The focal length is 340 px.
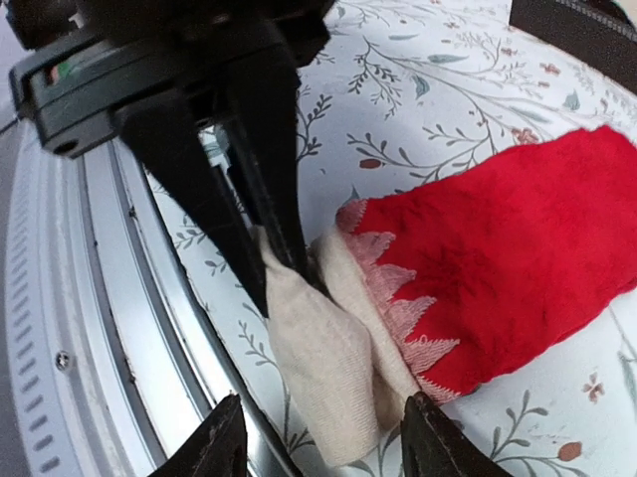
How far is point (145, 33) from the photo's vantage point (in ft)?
0.219

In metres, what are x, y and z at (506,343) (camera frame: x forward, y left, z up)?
(0.095, -0.060, -0.035)

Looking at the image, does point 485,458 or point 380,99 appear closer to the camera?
point 485,458

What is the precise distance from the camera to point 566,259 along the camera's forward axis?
0.342 ft

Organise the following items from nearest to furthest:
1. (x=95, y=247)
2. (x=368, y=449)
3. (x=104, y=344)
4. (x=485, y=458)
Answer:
(x=485, y=458) → (x=368, y=449) → (x=104, y=344) → (x=95, y=247)

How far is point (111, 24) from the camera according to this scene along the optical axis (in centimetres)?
6.3

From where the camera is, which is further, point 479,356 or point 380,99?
point 380,99

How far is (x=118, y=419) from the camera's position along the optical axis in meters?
0.111

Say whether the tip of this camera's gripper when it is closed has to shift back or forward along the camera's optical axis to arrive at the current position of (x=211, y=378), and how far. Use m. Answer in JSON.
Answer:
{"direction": "forward", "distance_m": 0.025}

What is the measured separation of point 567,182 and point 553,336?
0.234ft

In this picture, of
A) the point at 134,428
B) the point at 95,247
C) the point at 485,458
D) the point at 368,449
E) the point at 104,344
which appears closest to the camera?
the point at 485,458

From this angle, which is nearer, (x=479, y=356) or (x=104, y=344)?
(x=479, y=356)

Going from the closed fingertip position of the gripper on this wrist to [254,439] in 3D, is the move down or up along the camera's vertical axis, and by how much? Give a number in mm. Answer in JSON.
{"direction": "down", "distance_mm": 20}

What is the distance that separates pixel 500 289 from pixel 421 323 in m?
0.032

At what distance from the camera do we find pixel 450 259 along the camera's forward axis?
11.3cm

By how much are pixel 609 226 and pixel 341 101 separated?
0.158 meters

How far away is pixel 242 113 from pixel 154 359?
10.6cm

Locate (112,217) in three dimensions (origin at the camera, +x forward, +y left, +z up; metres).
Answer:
(0.173, 0.121, 0.011)

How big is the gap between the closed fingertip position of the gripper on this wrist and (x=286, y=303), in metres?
0.035

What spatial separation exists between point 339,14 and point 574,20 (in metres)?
0.207

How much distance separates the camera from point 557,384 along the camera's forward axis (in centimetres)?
9.5

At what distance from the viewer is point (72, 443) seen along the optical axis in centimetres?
10.4

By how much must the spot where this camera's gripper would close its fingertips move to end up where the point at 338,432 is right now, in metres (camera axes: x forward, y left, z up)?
(-0.013, -0.004, 0.000)

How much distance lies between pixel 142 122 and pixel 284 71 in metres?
0.039

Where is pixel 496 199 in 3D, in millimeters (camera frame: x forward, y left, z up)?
(123, -71, 15)

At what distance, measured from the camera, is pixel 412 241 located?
0.117m

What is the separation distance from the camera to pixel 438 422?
7.2cm
